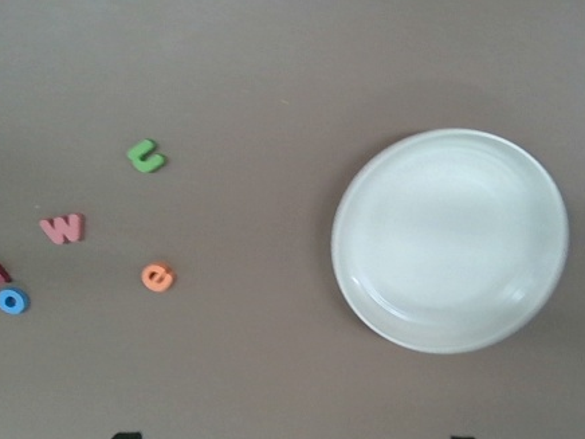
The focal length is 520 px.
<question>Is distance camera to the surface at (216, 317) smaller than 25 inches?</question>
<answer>yes</answer>
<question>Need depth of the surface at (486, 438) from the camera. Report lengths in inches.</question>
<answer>19.7 inches</answer>
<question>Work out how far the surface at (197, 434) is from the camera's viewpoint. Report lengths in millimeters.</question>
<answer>532 millimeters</answer>
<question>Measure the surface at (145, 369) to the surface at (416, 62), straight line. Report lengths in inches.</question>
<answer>15.0 inches</answer>
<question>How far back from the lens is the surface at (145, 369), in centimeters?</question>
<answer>51.7 centimeters</answer>
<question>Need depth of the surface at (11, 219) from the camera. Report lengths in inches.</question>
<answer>19.2 inches</answer>
